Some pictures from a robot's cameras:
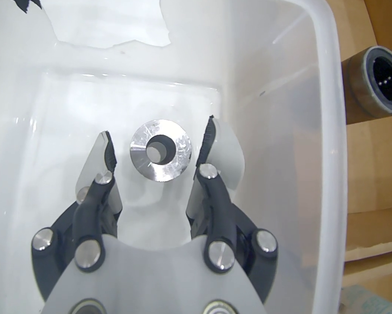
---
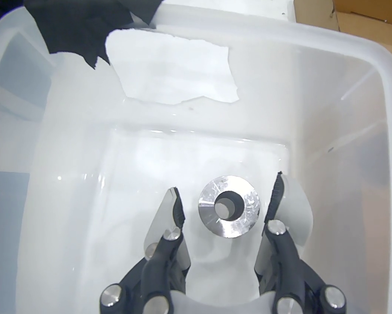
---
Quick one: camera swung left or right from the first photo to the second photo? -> left
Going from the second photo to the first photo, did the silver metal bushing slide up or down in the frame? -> up
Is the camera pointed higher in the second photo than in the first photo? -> yes
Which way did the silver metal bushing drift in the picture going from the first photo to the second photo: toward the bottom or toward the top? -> toward the bottom
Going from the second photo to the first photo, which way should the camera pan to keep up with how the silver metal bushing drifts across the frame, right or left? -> left
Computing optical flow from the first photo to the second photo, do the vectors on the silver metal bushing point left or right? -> right
